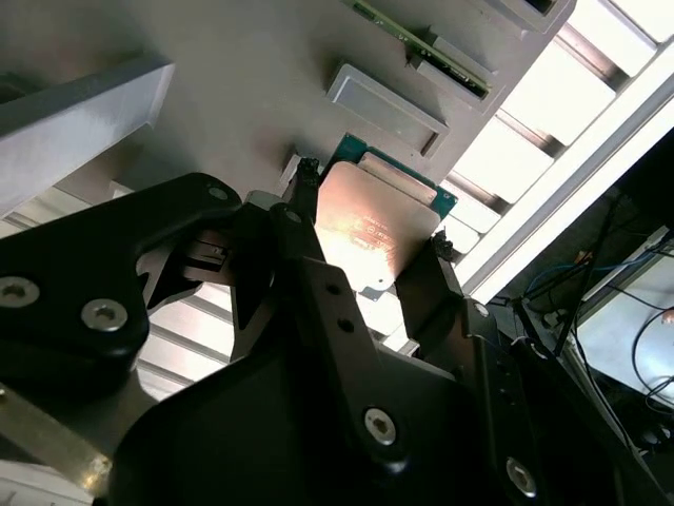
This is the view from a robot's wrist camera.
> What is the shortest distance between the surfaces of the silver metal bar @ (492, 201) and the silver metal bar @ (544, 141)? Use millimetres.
32
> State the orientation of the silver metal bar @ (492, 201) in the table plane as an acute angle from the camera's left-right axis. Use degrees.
30
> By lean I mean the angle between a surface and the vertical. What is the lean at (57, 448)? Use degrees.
70
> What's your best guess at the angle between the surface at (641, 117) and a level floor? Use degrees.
2
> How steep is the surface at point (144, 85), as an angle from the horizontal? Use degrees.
89
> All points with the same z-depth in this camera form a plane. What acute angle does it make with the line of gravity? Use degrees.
55
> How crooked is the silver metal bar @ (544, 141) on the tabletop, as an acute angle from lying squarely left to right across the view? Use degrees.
32
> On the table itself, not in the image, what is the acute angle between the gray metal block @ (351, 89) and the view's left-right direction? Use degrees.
30
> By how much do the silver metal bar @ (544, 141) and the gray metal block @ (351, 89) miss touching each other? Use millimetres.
30
